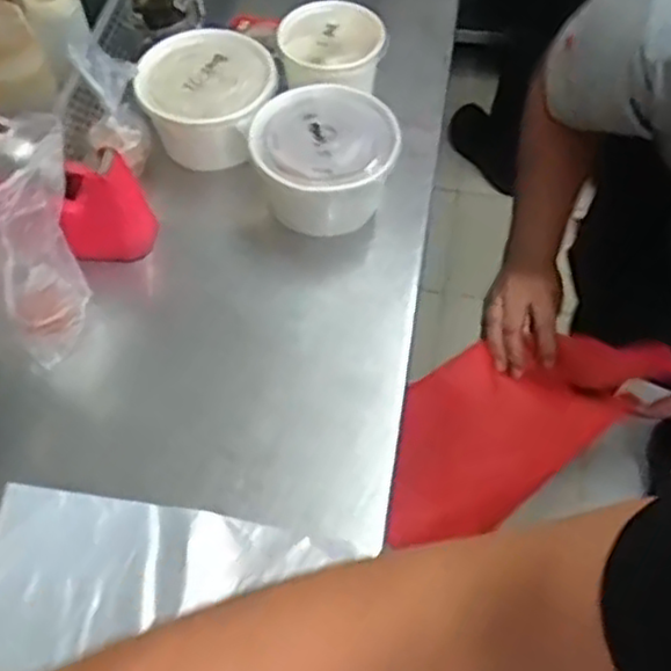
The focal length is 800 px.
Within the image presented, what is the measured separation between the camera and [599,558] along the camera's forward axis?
1.004 feet

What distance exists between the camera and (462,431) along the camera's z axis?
2.519ft

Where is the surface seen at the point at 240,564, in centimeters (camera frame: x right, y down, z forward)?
(-7.0, 16.8, 60.0)

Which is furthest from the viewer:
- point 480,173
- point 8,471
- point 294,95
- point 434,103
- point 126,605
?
point 480,173

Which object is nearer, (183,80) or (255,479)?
(255,479)

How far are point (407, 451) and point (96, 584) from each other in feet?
0.975

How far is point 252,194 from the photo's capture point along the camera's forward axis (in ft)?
2.654

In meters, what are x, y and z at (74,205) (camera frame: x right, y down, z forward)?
(-0.232, -0.115, 0.699)

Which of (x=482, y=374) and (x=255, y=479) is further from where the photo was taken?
(x=482, y=374)

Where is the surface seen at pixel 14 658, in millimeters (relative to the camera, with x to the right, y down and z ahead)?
(-219, 220, 555)

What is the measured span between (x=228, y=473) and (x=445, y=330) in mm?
1079

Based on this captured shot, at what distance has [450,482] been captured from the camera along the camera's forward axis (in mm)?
747

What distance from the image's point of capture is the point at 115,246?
2.381 feet

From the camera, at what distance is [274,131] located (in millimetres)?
727

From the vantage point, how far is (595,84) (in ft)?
2.260

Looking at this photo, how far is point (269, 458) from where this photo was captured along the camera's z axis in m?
0.642

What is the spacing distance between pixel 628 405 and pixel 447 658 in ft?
1.791

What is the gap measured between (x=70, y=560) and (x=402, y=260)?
38.2 cm

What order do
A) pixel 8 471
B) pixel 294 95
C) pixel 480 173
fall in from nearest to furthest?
1. pixel 8 471
2. pixel 294 95
3. pixel 480 173

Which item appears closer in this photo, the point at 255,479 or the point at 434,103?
the point at 255,479

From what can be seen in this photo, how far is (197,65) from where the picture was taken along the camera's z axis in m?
0.769

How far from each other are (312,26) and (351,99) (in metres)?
0.124

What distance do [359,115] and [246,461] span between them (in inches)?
12.91
